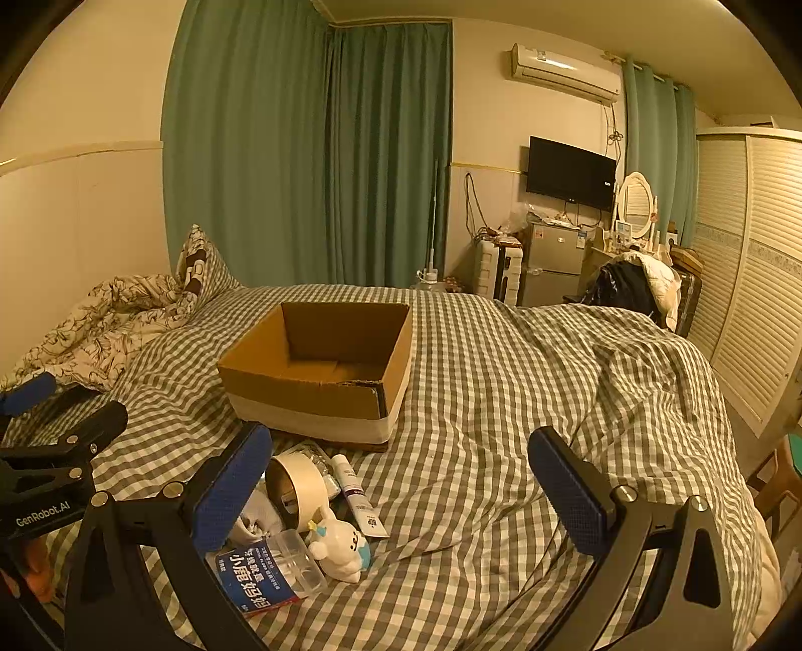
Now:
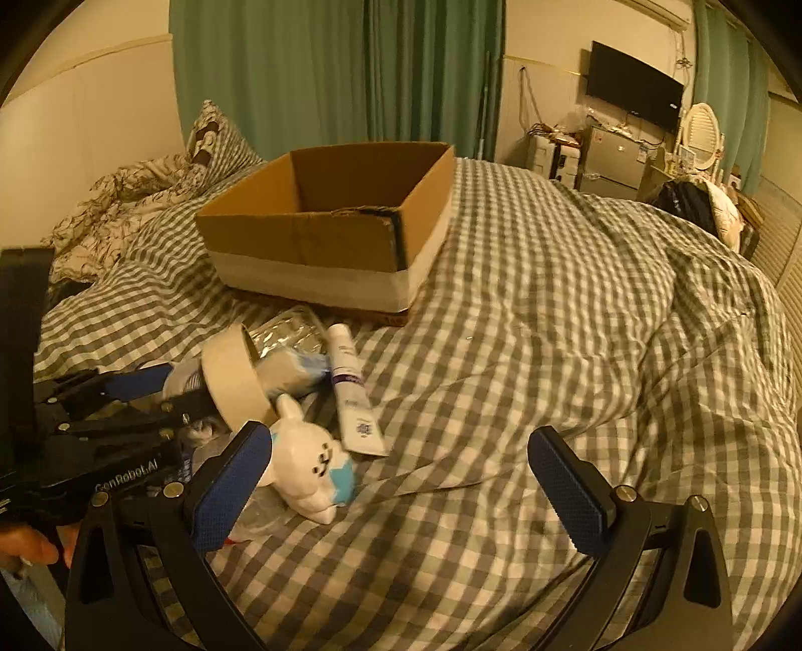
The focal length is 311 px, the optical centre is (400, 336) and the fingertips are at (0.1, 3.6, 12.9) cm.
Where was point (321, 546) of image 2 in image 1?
[356, 594]
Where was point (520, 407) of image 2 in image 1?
[472, 497]
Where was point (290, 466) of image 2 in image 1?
[337, 546]
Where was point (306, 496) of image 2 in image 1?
[345, 564]
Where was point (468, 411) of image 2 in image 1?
[437, 504]
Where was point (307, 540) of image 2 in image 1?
[345, 592]
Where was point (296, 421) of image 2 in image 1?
[333, 520]
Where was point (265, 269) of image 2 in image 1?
[278, 413]
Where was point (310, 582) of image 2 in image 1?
[355, 613]
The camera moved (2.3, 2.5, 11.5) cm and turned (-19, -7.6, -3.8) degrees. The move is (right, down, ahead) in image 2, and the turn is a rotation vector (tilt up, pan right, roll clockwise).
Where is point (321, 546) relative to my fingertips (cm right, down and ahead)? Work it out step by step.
Match in image 1: (356, 594)
Lens distortion: too large to triangulate
Depth by eye ≈ 13.1 cm
Right of the camera ≈ -4.2 cm
Down from the camera ≈ 11.0 cm
From the fingertips = (right, down, depth) − fingertips = (-4.2, 11.0, 13.1) − (0.1, 3.6, 12.9) = (-4.3, 7.4, 0.2) cm
Is that point where the fingertips would close? no
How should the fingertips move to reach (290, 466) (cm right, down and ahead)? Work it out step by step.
Match in image 1: (337, 546)
Lens distortion: too large to triangulate
Depth by eye ≈ 13.3 cm
Right of the camera ≈ -5.3 cm
Down from the camera ≈ 6.3 cm
From the fingertips = (right, down, depth) − fingertips = (-5.3, 6.3, 13.3) − (0.1, 3.6, 12.9) = (-5.4, 2.7, 0.4) cm
Is that point where the fingertips would close? no
